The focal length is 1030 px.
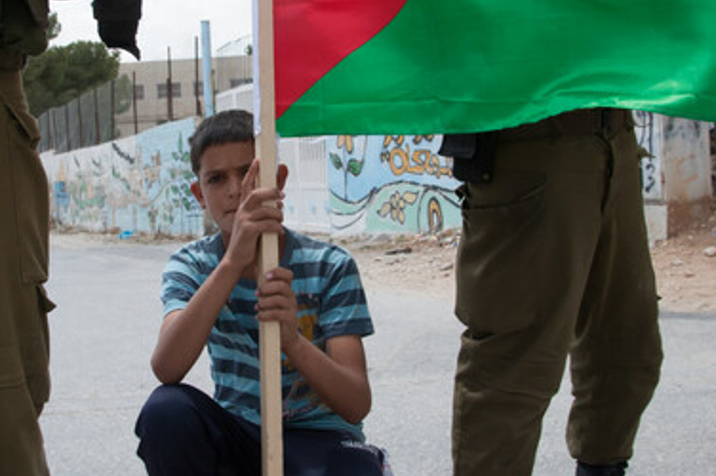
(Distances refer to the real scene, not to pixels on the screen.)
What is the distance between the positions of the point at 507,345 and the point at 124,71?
163 feet

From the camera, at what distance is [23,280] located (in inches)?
72.3

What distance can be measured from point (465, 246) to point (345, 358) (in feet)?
1.44

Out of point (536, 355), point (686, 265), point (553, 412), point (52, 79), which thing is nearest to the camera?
point (536, 355)

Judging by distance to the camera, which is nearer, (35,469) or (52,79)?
(35,469)

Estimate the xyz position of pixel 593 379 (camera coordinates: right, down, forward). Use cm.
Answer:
(56, 34, 257)

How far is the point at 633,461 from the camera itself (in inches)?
128

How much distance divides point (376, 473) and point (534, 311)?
49 centimetres

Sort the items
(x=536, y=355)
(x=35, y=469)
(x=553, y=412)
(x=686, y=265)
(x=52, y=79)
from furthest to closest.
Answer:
(x=52, y=79), (x=686, y=265), (x=553, y=412), (x=536, y=355), (x=35, y=469)

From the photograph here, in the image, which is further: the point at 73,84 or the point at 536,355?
the point at 73,84

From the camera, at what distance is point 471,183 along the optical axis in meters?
2.39

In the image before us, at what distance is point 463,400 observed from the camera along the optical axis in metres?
2.38

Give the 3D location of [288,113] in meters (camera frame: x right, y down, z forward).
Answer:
(-0.14, -0.24, 1.99)

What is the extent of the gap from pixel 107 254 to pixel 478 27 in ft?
46.4

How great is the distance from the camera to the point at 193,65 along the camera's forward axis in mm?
22796

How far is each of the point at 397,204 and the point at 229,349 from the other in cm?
1032

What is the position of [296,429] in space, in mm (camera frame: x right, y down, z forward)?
(-141, 422, 2304)

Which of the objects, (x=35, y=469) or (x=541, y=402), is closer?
(x=35, y=469)

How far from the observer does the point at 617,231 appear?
2473 millimetres

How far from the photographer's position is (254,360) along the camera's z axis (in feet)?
7.48

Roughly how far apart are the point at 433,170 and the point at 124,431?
8.44 m

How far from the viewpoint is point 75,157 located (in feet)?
86.0

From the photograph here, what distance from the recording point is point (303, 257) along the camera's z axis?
2.29 metres
